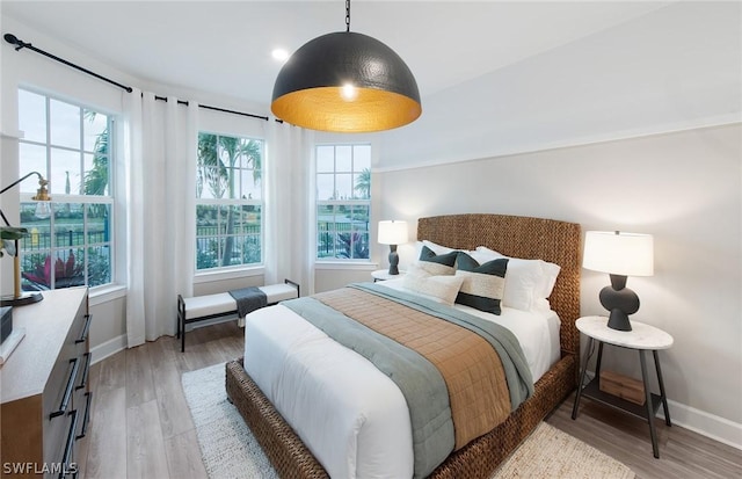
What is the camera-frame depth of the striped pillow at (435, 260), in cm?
280.9
